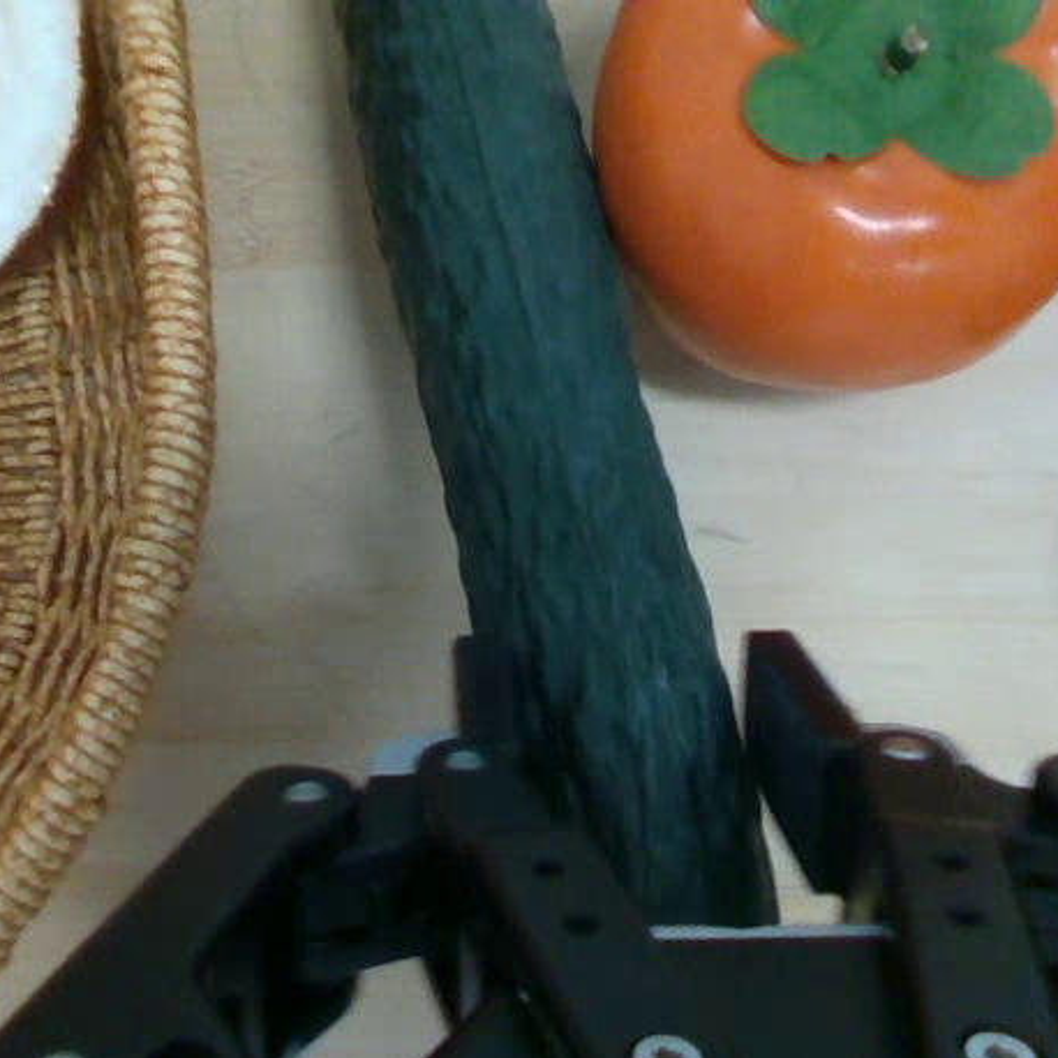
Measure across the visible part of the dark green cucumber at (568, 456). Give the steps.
True size ≈ 3.0 cm
Endpoints: (447, 487), (653, 435)
Apparent size = √((653 − 447)² + (487 − 435)²) = 212 px
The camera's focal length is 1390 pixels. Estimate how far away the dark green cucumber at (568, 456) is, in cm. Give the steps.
Distance = focal length × true size / apparent size = 1390 × 3.0 / 212 = 19.7 cm
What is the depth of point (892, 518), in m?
0.253
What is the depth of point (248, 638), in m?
0.260
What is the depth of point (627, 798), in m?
0.174
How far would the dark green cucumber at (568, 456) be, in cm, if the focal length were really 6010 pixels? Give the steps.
Distance = focal length × true size / apparent size = 6010 × 3.0 / 212 = 85.0 cm
